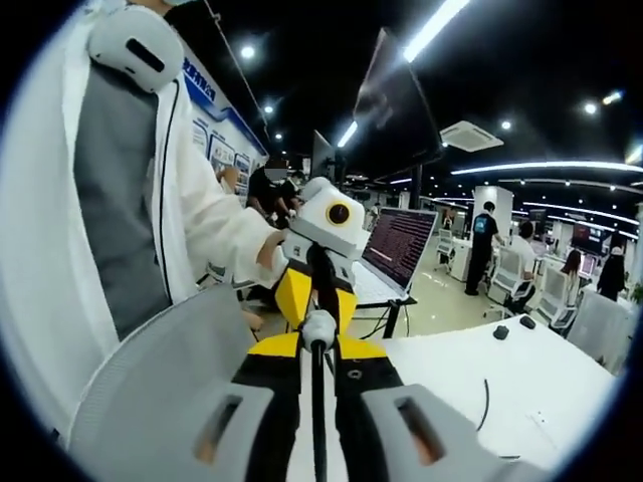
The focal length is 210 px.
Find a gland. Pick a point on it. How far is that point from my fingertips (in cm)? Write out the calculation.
Where the fingertips would meet: at (328, 338), depth ~ 12.5 cm
Gland: at (318, 328), depth ~ 11.7 cm
Forward = object depth - fingertip depth = 11.7 - 12.5 = -0.8 cm
Right of the fingertips ~ -0.6 cm
Down from the fingertips ~ -1.1 cm
Total distance = sqrt(forward**2 + right**2 + down**2) = sqrt((-0.8)**2 + (-0.6)**2 + (-1.1)**2) = 1.5 cm
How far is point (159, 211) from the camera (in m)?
0.232
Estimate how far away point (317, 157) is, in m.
1.324
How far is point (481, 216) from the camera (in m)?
2.859
